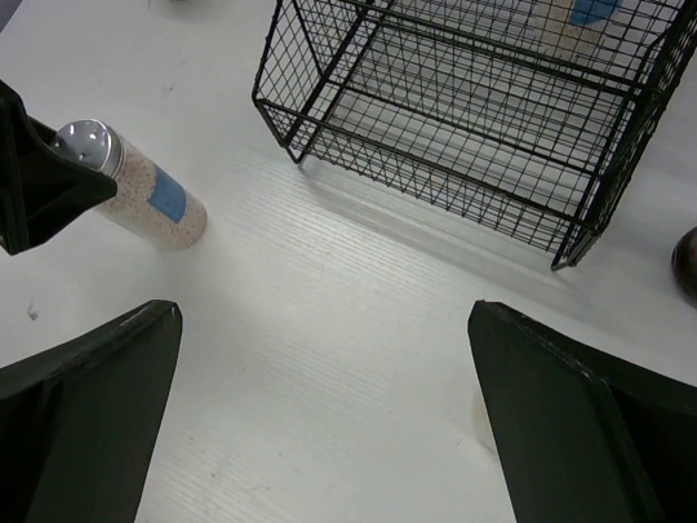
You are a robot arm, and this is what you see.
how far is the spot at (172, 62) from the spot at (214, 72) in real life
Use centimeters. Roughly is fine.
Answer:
Approx. 6 centimeters
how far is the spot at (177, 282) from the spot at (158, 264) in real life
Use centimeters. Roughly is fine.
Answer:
Approx. 3 centimeters
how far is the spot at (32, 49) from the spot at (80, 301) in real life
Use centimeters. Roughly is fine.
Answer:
Approx. 35 centimeters
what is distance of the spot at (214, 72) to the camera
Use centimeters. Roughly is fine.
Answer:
Approx. 53 centimeters
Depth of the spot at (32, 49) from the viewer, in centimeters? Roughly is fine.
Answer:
Approx. 60 centimeters
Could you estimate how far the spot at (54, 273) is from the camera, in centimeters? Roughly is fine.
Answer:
Approx. 50 centimeters
